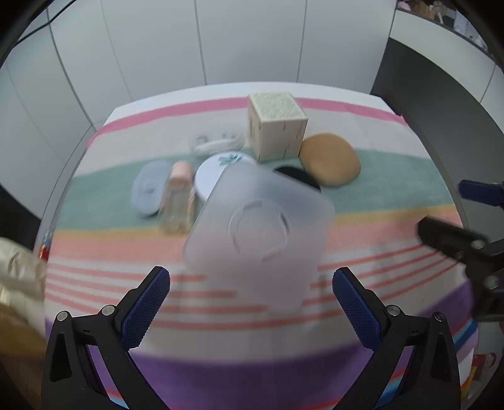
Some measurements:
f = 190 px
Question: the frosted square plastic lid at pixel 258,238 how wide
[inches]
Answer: My estimate is 3.1 in.

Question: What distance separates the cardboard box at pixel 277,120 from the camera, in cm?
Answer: It's about 13.9 cm away.

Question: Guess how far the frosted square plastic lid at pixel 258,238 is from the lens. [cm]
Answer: Estimated at 11.2 cm.

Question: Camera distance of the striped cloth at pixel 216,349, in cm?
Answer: Looks like 10.8 cm.

